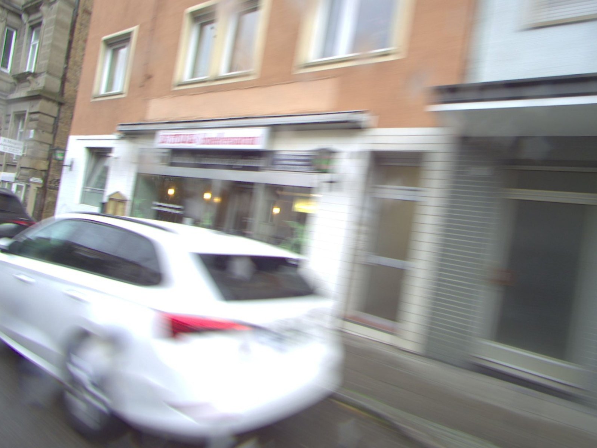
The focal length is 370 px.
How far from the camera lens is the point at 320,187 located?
20.6ft

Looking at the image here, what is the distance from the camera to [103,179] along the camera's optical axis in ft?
37.6

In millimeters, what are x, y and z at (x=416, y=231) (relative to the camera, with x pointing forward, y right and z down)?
(5370, 1763, 105)

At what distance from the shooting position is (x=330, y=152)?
5.57 meters

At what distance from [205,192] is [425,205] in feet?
31.2

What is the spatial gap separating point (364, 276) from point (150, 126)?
649 cm

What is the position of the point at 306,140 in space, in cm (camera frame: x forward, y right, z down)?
(654, 14, -141)

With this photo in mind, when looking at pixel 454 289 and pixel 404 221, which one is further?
pixel 404 221

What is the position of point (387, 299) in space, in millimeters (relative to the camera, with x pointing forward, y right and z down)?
(5630, 1387, 1126)

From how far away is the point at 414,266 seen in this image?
5095 mm

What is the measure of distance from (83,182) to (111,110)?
8.04 ft

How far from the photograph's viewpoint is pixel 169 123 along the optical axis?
8.78 meters

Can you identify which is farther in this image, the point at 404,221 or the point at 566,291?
the point at 404,221

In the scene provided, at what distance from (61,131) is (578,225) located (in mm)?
16931

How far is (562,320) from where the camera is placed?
421cm

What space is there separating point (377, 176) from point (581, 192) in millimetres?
2796

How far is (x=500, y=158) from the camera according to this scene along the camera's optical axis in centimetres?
463

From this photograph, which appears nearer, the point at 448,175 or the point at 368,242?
the point at 448,175

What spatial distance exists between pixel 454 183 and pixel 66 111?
15588 mm

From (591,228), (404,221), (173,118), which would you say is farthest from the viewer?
(173,118)

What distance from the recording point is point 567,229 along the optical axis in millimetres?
4332

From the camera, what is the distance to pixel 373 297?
5889mm

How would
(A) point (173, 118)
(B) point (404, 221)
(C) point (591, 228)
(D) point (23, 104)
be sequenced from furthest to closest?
(D) point (23, 104)
(A) point (173, 118)
(B) point (404, 221)
(C) point (591, 228)
